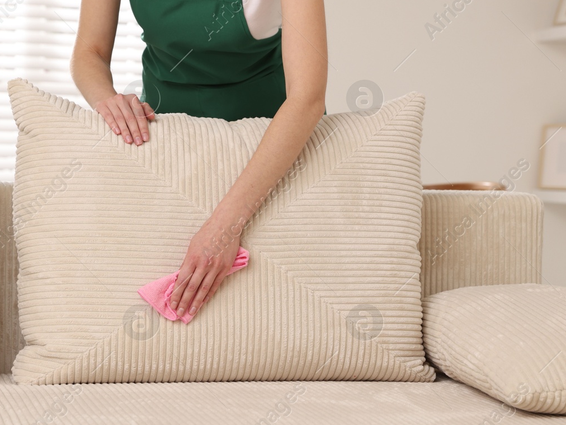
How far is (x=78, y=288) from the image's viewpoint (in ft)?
3.80

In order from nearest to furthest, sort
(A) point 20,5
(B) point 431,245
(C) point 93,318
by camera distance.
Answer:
(C) point 93,318 → (B) point 431,245 → (A) point 20,5

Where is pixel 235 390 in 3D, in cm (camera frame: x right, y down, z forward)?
(-7, 26, 115)

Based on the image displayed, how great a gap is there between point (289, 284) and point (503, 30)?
246cm

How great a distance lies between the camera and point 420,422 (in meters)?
1.02

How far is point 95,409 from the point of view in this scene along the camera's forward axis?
3.32ft

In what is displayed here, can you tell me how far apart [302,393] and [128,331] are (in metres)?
0.27

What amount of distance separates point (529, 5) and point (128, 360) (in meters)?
2.75

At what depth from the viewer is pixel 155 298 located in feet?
3.79

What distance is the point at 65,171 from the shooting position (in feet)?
3.93

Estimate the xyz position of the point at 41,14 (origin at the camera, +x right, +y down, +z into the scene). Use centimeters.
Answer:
(-95, -77, 302)

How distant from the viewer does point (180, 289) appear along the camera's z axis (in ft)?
3.78

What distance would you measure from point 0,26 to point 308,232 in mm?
2193

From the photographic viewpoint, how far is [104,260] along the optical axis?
1171 millimetres

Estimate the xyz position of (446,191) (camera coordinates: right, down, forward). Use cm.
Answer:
(31, -4, 150)

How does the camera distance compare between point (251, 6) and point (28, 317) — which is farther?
point (251, 6)

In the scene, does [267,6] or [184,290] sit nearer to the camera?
[184,290]

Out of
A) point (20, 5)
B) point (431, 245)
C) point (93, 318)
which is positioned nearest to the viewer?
point (93, 318)

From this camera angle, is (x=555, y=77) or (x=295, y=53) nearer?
(x=295, y=53)

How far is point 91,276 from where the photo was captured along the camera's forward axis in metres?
1.16

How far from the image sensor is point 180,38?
1.53 metres

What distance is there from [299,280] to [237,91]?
60cm

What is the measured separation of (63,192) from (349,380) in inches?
21.3
